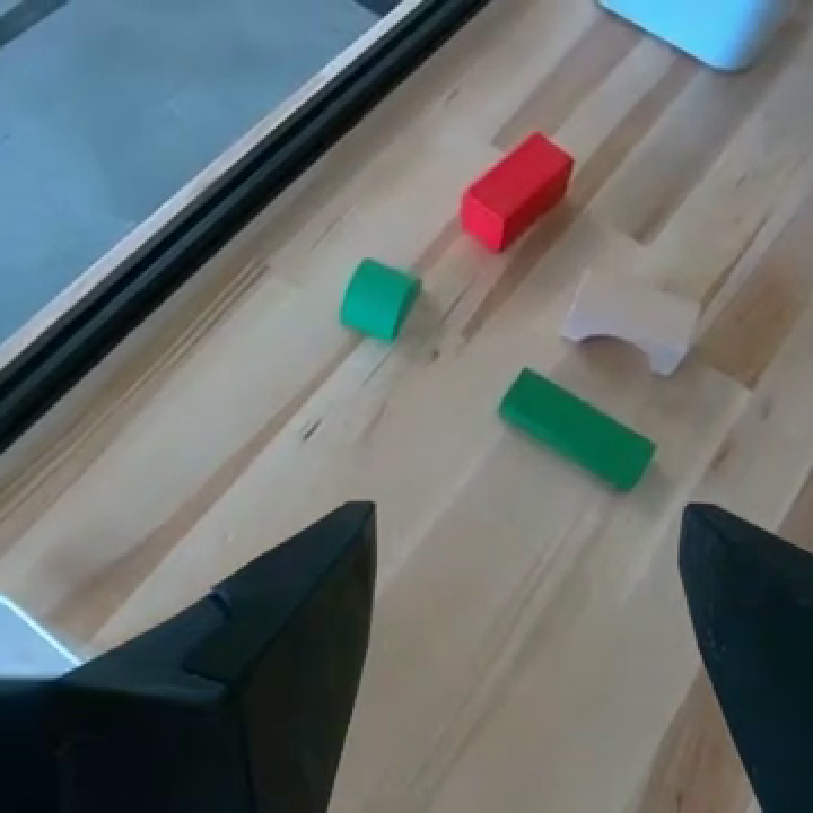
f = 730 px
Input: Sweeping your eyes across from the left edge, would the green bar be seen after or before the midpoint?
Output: after
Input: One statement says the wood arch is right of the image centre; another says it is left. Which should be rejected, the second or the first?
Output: the second
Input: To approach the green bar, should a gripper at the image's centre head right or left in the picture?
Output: right
